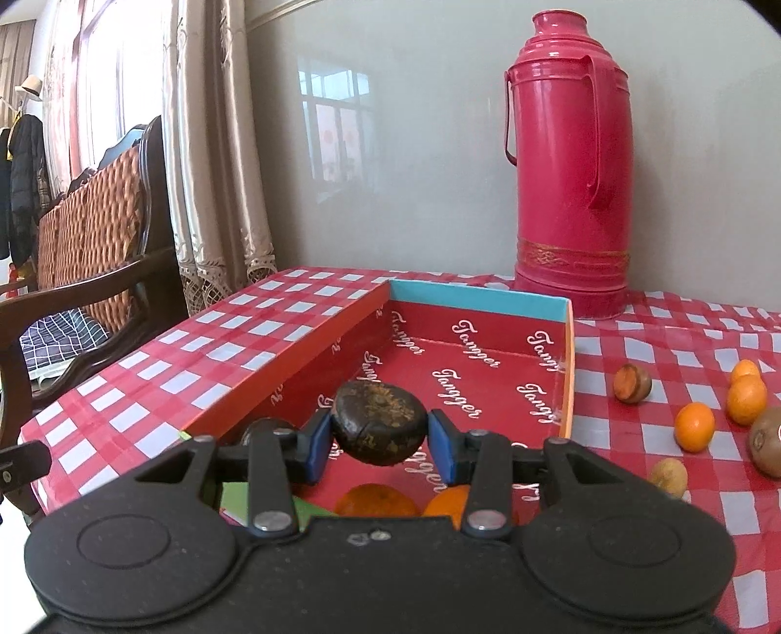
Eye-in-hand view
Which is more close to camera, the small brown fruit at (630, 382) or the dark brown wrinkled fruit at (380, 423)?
Should be the dark brown wrinkled fruit.

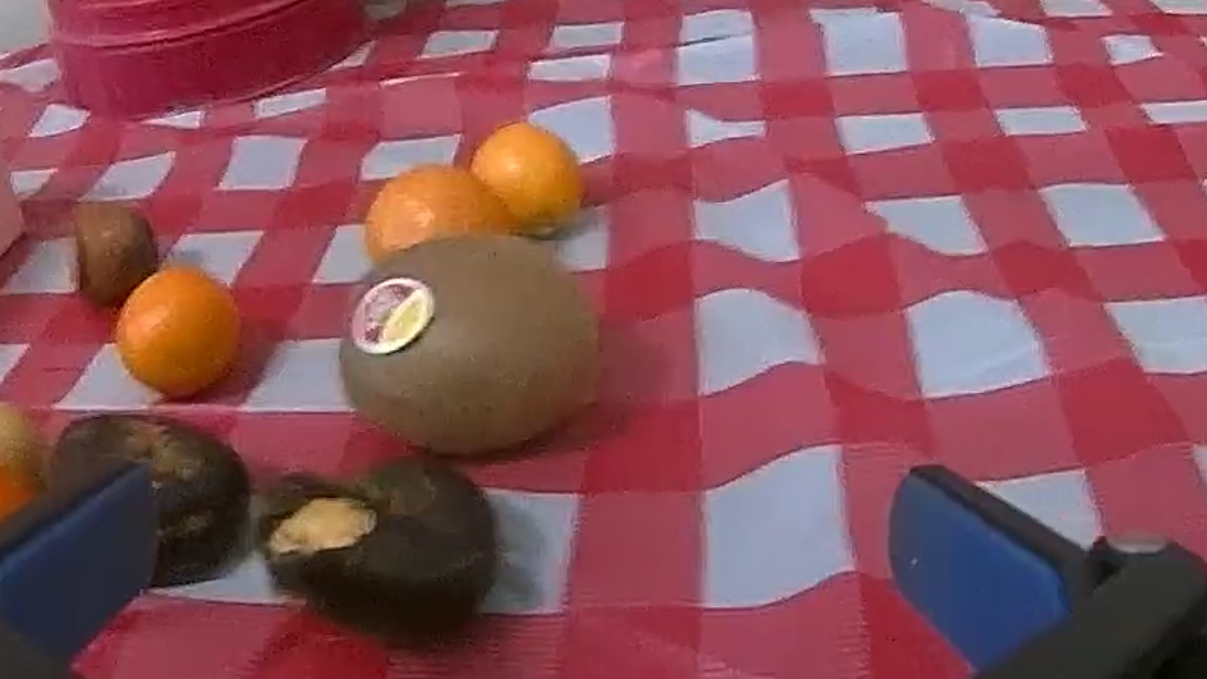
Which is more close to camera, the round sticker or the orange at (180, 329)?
Should be the round sticker.

